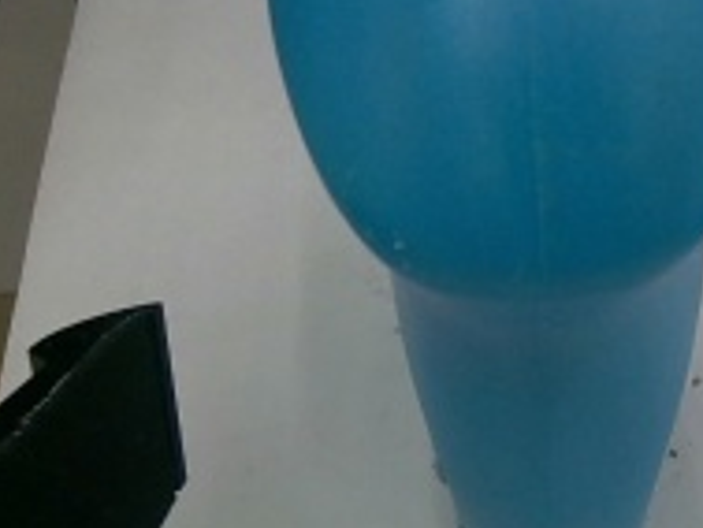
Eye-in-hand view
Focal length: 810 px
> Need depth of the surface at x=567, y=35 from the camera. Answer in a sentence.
Seen from the camera, the surface at x=567, y=35 lies at a depth of 6.5 cm.
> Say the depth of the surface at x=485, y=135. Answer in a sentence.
From the lens, the surface at x=485, y=135 is about 6.8 cm away.
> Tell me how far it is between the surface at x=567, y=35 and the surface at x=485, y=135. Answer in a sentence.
The actual distance between the surface at x=567, y=35 and the surface at x=485, y=135 is close to 1.1 cm.
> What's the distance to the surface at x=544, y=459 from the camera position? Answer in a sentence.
Seen from the camera, the surface at x=544, y=459 lies at a depth of 11.2 cm.
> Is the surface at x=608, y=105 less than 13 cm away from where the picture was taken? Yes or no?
Yes
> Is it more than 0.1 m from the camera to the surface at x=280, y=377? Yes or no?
Yes
